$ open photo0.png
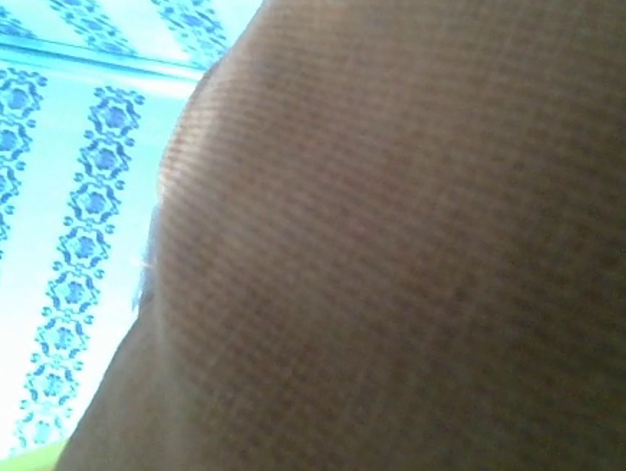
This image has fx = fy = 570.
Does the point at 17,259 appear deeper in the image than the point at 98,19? Yes.
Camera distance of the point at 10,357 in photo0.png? 75.1 centimeters.
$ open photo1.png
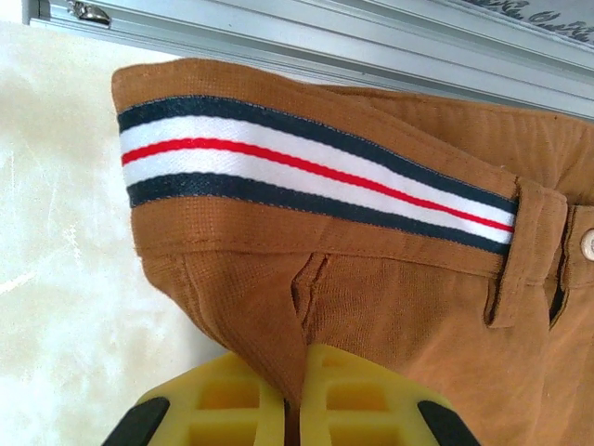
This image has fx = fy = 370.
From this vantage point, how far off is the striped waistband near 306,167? 10.4 centimeters.
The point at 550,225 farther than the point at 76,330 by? 5.3 centimeters.
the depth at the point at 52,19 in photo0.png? 68.4 centimeters.
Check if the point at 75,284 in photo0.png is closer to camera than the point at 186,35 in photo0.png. No.
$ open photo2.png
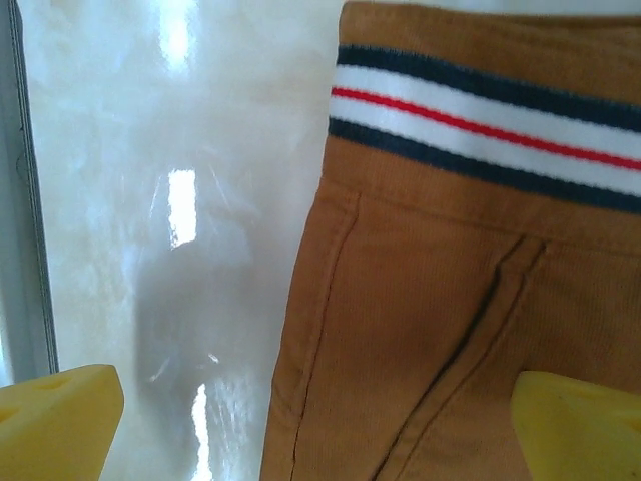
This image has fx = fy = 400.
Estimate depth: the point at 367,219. 9.8 centimeters.
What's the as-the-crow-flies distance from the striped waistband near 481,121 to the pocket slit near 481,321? 4.8 centimeters.
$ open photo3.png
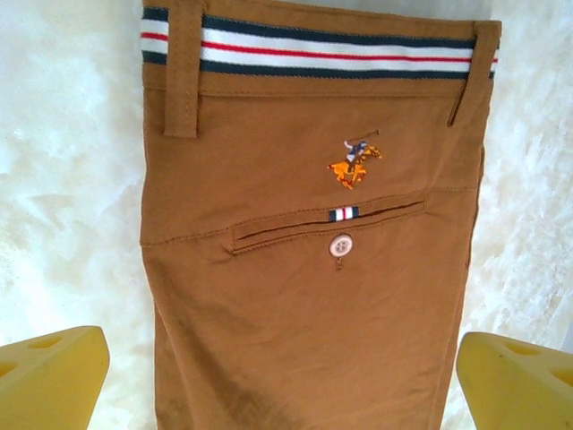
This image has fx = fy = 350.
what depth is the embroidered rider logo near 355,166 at 19.4 centimeters.
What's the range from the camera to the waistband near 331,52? 16.1 centimeters.
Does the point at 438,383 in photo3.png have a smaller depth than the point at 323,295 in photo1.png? No.
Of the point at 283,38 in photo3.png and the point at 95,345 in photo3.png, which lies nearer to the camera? The point at 95,345 in photo3.png.
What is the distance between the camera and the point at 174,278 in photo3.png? 17.6 centimeters.
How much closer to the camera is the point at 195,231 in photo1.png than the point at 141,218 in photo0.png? 68.1 centimeters.
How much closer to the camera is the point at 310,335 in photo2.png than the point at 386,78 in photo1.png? 5.5 centimeters.
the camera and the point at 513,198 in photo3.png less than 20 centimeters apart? No.
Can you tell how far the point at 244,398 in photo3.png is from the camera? 22.5 centimeters.
